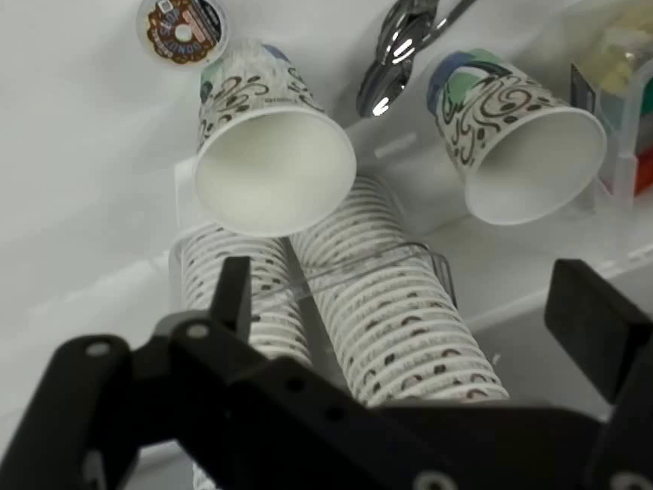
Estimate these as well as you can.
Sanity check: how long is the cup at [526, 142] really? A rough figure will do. It measures roughly 12 cm.
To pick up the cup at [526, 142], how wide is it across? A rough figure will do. About 8 cm across.
